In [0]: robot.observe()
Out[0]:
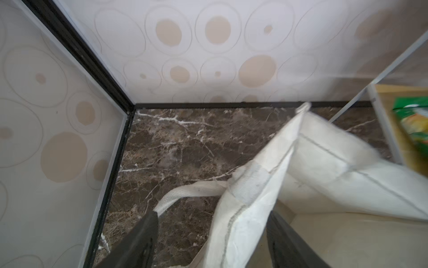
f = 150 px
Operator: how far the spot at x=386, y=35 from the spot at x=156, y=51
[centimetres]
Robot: Around 54.5 cm, point to point.
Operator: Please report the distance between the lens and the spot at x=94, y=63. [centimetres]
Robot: The spot at x=94, y=63 sits about 38.0 cm away.
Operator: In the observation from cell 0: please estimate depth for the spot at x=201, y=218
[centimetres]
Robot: Looks like 36.4 cm.
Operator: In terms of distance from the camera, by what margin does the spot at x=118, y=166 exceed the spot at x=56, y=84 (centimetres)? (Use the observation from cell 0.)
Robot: Close to 10.9 cm.
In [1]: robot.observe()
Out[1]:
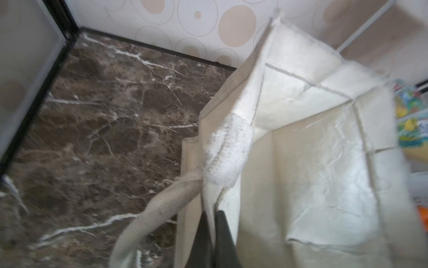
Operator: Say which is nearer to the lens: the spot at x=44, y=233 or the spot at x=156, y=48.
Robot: Closer: the spot at x=44, y=233
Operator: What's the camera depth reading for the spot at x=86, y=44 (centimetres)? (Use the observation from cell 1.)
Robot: 37.2 cm from the camera.
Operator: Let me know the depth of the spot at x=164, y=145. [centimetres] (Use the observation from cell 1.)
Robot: About 33.7 cm from the camera.
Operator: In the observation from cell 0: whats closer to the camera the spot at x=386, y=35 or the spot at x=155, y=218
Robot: The spot at x=155, y=218, I think.
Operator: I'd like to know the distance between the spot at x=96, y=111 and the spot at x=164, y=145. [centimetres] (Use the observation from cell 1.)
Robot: Approximately 15.9 cm.
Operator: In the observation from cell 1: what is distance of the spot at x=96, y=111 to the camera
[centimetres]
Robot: Roughly 32.2 cm.
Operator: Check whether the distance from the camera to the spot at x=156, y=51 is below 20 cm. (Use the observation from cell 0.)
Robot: no
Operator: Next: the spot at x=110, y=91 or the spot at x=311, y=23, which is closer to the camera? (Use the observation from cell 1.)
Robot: Looks like the spot at x=110, y=91.
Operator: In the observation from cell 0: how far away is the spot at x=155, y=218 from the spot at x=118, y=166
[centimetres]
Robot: ~41.8 cm
